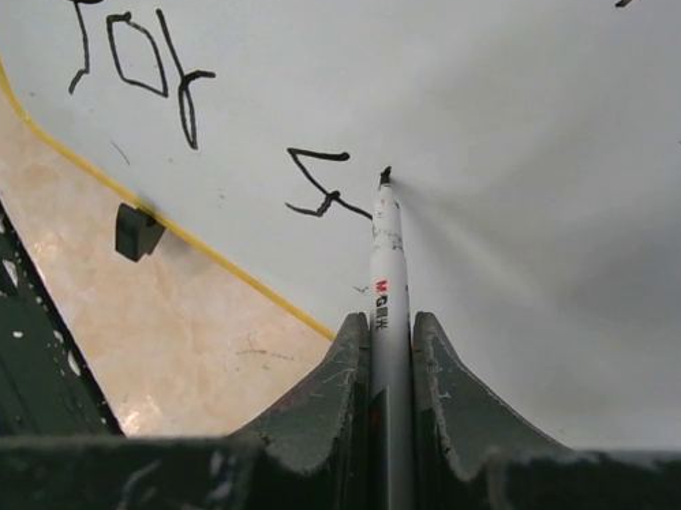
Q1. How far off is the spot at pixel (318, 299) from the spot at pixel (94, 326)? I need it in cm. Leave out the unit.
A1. 15.7

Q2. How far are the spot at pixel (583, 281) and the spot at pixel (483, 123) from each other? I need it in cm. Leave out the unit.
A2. 5.5

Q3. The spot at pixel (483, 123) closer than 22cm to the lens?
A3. Yes

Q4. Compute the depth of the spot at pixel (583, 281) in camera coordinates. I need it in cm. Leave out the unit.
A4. 16.2

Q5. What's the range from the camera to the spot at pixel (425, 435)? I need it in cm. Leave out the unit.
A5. 8.0

